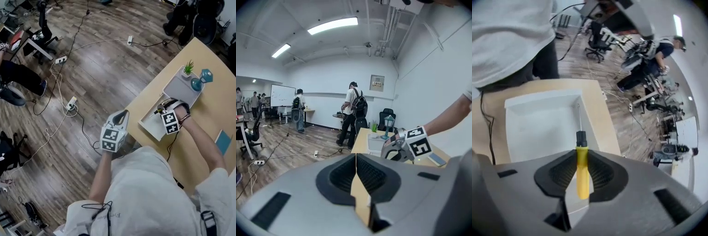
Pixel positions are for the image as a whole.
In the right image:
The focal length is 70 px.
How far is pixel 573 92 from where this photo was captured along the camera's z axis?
0.153 m

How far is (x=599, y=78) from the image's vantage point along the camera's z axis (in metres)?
1.470

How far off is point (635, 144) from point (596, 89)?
68.82 inches

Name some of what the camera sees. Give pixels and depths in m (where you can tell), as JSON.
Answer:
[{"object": "open white box", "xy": [540, 134], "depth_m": 0.139}, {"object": "screwdriver", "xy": [580, 154]}]

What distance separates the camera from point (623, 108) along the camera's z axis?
5.105ft

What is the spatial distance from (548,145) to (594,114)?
16.2 cm

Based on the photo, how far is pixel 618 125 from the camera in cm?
133.2

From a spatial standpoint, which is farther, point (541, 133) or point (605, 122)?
point (605, 122)

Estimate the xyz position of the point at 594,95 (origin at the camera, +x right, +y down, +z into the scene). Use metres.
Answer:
(0.017, -0.085, 0.253)

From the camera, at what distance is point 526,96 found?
4.15 inches

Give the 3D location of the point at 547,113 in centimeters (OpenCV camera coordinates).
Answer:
(-10.7, -1.1, 15.5)

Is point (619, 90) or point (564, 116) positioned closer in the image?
point (564, 116)

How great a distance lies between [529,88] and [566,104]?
135 mm

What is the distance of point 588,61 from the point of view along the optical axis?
1.507 metres

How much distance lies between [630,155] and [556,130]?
1667 mm

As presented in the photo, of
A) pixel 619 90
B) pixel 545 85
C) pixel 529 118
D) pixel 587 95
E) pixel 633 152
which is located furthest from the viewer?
pixel 619 90

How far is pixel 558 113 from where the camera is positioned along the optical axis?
16.9 cm

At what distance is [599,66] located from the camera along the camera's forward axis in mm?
1621
